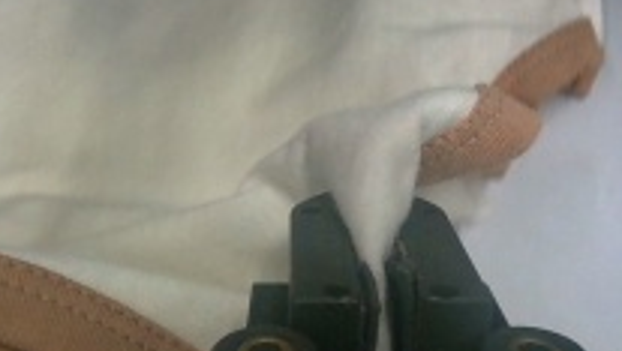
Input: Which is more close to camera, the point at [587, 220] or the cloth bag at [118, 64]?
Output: point at [587, 220]
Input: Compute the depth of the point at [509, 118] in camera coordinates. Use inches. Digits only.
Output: 5.2
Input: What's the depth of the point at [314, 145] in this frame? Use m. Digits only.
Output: 0.128
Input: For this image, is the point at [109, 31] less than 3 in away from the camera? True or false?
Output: false
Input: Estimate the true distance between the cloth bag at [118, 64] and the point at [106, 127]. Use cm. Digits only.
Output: 2.0
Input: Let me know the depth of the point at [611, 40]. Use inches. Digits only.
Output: 6.5
